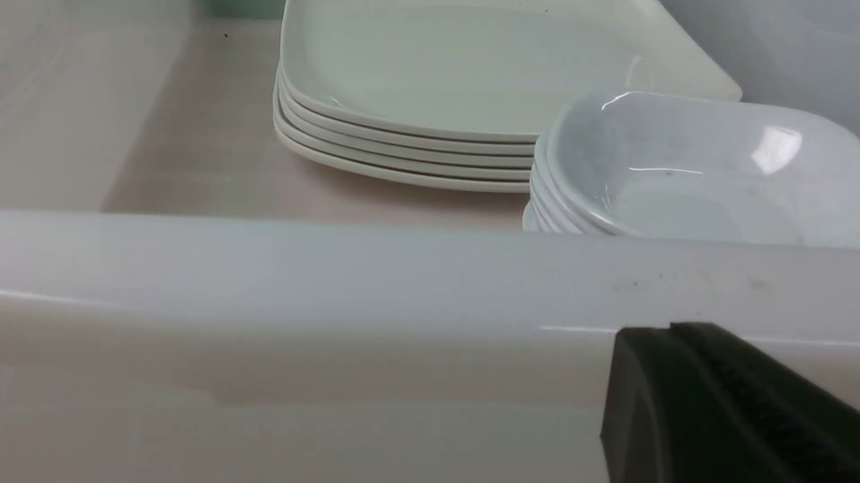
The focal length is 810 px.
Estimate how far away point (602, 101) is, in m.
0.338
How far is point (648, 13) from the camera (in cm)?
50.9
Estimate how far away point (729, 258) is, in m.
0.146
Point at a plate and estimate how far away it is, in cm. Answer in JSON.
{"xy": [435, 51], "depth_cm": 49.0}
